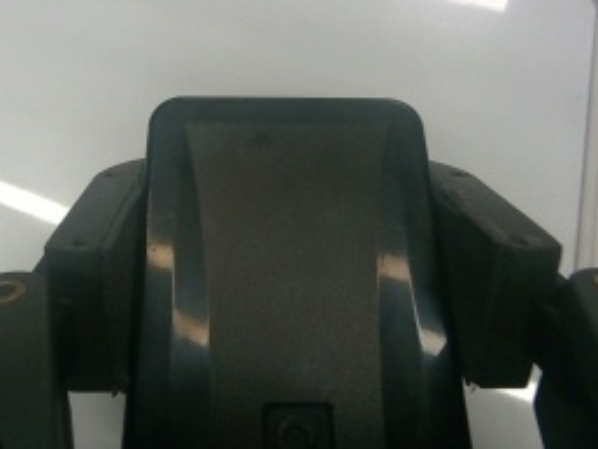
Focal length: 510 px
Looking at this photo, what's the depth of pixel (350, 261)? 80 millimetres
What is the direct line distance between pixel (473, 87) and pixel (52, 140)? 111 millimetres
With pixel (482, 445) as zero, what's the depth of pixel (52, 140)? 24 millimetres
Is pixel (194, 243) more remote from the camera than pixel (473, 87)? no
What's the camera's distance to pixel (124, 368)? 75 millimetres
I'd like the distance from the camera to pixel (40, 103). 124 millimetres
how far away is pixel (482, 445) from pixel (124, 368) 66 millimetres
